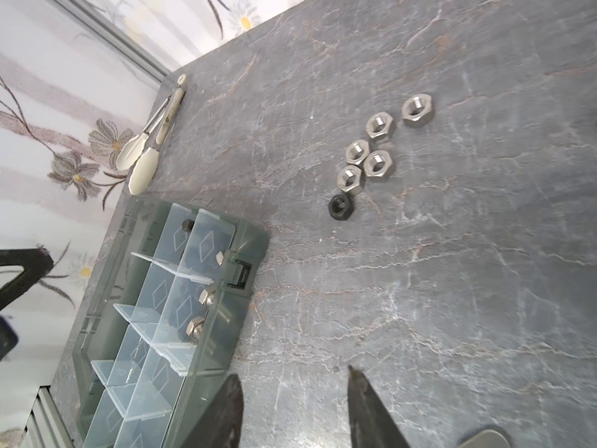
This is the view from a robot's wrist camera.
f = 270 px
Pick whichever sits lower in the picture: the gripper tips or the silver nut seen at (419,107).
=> The gripper tips.
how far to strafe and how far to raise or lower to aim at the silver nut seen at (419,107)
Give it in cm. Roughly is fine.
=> Right: 11 centimetres / up: 7 centimetres.
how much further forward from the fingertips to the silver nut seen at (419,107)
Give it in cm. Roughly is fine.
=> Approx. 20 centimetres.
